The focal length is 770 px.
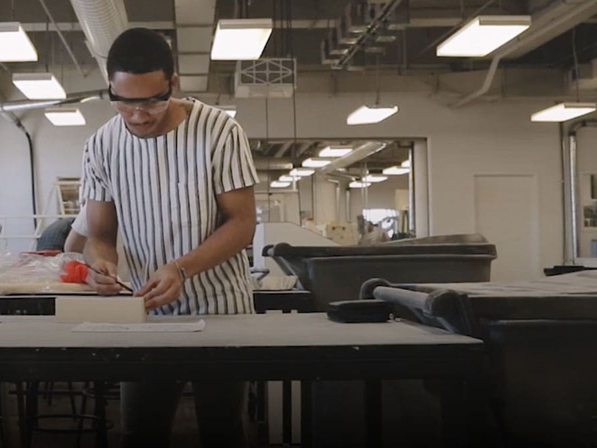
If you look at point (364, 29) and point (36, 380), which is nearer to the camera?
point (36, 380)

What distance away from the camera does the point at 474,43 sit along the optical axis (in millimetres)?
5292

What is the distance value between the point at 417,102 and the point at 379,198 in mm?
8225

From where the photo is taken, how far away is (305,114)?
9.51 m

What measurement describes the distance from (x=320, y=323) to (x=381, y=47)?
6.47 metres

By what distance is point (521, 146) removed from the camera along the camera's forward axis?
31.8ft

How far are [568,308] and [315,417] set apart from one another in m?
0.50

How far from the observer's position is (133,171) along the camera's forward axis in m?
1.63

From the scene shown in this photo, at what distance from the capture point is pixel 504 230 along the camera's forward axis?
31.7 ft

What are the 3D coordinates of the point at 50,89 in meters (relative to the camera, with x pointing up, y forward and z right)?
(1.18, 6.85, -2.17)

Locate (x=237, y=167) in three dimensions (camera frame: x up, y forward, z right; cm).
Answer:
(12, 161, -13)

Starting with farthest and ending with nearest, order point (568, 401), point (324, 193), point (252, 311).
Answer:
point (324, 193)
point (252, 311)
point (568, 401)

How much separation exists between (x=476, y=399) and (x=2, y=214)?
9374 mm

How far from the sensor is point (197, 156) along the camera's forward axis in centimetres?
160

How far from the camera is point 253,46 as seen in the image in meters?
5.37

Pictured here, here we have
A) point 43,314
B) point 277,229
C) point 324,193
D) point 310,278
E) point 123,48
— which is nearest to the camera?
point 123,48

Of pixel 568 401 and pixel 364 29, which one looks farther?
pixel 364 29

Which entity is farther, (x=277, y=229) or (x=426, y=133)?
(x=426, y=133)

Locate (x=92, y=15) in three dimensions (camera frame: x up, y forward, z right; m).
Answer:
(1.40, 5.23, -1.38)

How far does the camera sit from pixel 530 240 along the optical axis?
382 inches

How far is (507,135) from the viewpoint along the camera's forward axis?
971 cm

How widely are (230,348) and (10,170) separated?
9.23 metres

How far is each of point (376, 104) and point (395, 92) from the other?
2.13 metres
